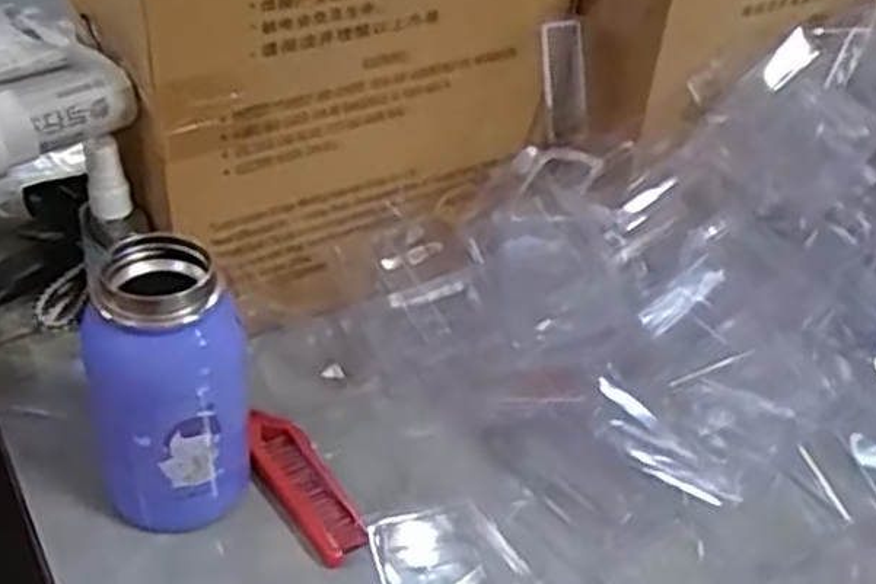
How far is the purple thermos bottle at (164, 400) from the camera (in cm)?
47.7
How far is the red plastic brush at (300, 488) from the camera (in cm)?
52.2
